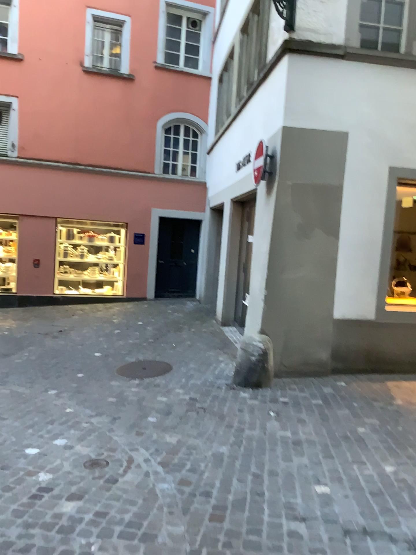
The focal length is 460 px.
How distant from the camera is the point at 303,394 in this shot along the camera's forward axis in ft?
15.5

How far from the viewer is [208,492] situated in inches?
110

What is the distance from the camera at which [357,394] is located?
475 cm

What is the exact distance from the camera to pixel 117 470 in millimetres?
2998

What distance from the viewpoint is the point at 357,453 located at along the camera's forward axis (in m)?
3.36

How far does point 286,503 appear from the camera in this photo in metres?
2.68

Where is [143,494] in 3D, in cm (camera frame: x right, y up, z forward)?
(-38, -131, 272)

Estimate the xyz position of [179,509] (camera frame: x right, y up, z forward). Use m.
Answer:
(-0.15, -1.33, 2.59)

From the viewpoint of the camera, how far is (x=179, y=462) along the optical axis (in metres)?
3.17

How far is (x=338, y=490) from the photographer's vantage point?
2836 mm

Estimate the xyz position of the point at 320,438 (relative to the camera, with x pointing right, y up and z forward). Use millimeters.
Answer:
(887, -1300, 3617)

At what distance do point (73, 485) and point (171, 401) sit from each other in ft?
5.69

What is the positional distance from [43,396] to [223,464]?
2.14m

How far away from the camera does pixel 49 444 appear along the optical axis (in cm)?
337
